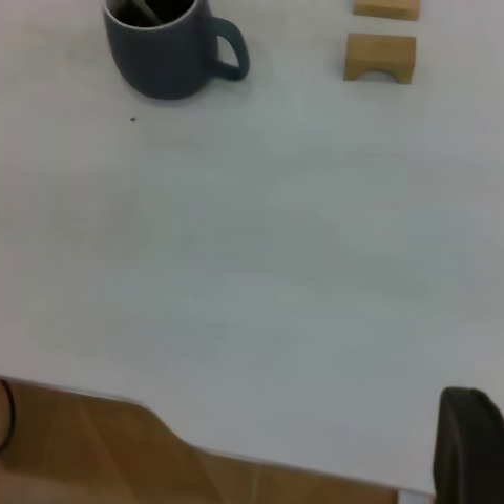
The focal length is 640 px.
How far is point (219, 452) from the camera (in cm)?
44.3
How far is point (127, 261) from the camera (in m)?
0.51
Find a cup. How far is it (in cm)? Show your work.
Position in the image: (161, 56)
Opposite edges: (110, 50), (248, 50)
Size in the image = 248 - 110 = 138 px
True size ≈ 11.2 cm
Depth = focal length × true size / size in the image = 640 × 11.2 / 138 = 51.9 cm
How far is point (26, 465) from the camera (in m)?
1.16
